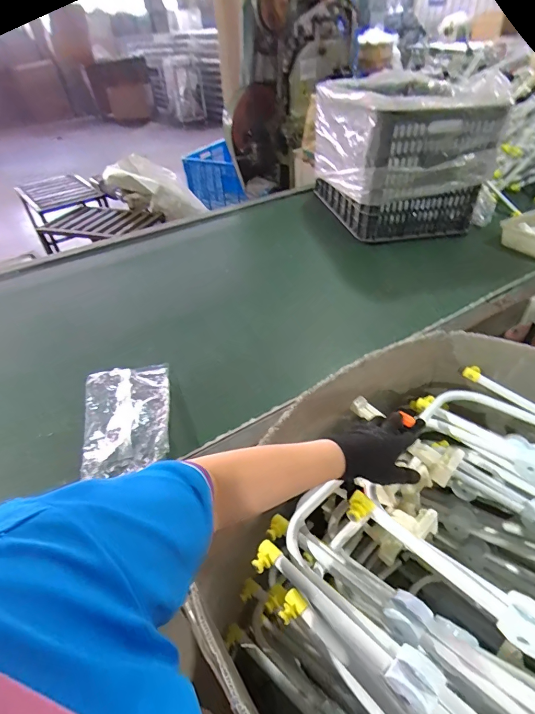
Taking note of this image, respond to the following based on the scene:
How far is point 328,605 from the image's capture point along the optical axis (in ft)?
1.505

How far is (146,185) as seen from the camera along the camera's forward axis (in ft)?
6.646

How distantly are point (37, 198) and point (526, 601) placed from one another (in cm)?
284.2

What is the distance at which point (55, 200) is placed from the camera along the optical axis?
238.6 centimetres

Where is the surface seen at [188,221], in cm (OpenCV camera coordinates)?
(-30.6, -52.2, 148.6)

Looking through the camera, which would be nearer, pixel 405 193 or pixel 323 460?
pixel 323 460

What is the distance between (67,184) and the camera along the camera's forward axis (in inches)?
92.92

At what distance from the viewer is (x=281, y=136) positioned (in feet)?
6.575

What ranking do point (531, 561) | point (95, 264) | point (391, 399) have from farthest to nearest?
1. point (95, 264)
2. point (391, 399)
3. point (531, 561)

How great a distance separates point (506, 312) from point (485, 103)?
602mm

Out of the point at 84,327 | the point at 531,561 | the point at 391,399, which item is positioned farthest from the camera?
the point at 84,327

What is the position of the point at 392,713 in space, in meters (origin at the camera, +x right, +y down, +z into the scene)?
(0.132, 0.379, 0.408)

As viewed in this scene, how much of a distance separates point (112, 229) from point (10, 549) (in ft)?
7.451

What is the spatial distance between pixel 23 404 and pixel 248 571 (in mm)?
828

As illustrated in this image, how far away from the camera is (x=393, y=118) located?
104.9 centimetres

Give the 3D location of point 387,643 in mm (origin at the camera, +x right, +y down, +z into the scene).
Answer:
(130, 310, 416)

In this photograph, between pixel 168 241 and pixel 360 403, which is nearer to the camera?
pixel 360 403

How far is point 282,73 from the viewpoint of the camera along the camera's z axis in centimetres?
188.6

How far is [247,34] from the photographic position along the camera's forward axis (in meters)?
1.854

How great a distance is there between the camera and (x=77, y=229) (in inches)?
82.98

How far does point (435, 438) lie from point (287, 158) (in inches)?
75.40

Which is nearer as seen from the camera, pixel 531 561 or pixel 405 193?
pixel 531 561

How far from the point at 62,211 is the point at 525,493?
240.7 centimetres
